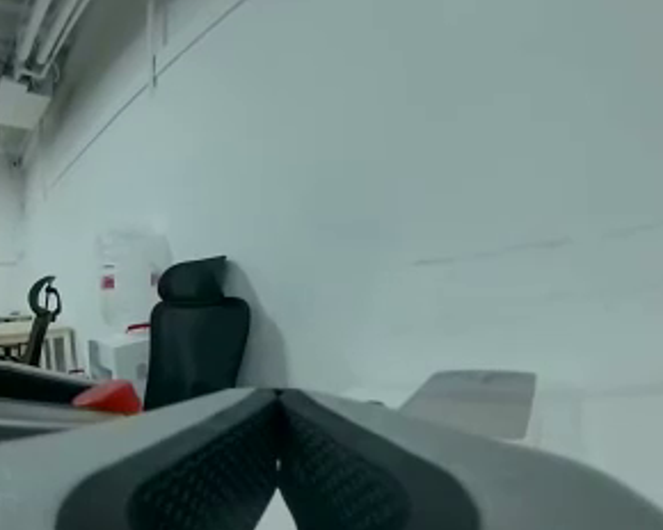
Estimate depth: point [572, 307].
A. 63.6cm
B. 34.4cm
A
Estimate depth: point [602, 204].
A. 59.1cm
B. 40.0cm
A
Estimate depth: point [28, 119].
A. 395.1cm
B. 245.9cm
B
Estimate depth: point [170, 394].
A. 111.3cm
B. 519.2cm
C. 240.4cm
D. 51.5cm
A
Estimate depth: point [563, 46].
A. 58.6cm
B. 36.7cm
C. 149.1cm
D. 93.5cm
A
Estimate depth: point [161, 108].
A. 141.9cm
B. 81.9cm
A
